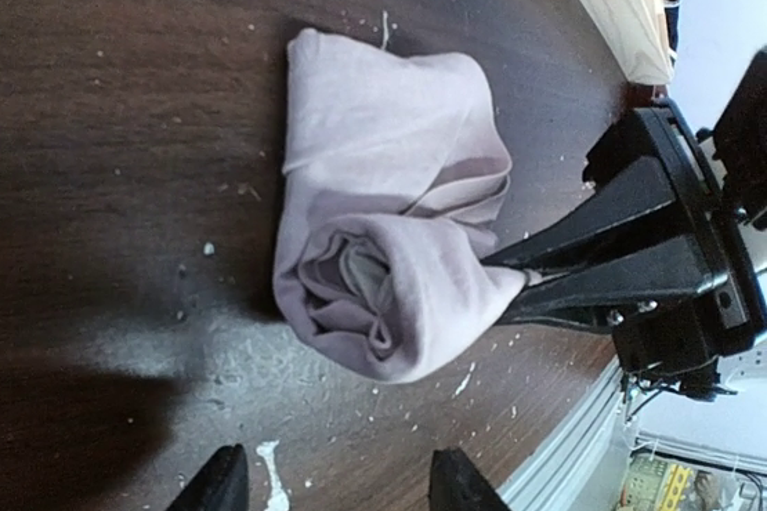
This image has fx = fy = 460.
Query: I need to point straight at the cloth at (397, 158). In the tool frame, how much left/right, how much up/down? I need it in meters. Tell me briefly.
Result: Shift 0.015 m to the right and 0.051 m up.
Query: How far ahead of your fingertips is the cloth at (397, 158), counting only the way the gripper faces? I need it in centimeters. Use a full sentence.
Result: For the fingertips to be even with the cloth at (397, 158), the arm must advance 6.1 cm.
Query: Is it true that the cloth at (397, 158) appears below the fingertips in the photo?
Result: No.
